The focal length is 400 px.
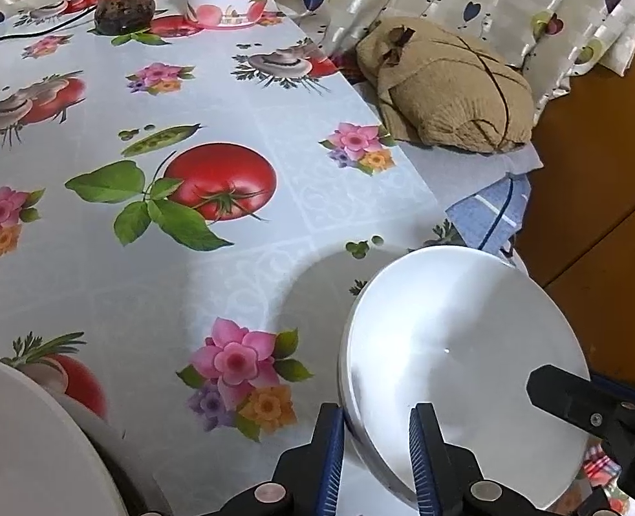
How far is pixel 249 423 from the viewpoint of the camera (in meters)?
0.16

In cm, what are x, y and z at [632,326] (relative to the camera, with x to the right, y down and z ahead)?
(68.8, 12.9, 66.4)

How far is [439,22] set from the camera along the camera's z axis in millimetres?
632

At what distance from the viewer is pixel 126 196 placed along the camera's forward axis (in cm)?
21.0

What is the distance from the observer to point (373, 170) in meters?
0.27

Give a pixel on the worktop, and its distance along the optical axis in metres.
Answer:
[220, 282], 0.193 metres

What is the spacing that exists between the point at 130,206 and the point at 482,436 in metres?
0.22

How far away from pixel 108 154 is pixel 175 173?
52 mm

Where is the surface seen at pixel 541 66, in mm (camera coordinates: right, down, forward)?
(421, -402, 636)

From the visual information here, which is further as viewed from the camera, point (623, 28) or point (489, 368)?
point (623, 28)

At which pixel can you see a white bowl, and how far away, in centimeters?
(458, 372), 17.5 centimeters

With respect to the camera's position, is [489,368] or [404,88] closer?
[489,368]

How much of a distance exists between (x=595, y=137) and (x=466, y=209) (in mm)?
403

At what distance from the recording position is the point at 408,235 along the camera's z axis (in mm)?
240

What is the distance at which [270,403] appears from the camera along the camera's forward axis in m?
0.16

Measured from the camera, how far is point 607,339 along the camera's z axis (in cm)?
72.8

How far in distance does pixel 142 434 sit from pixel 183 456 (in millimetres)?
20

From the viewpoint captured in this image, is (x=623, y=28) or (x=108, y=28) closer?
(x=108, y=28)

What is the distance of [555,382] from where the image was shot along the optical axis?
0.13 meters
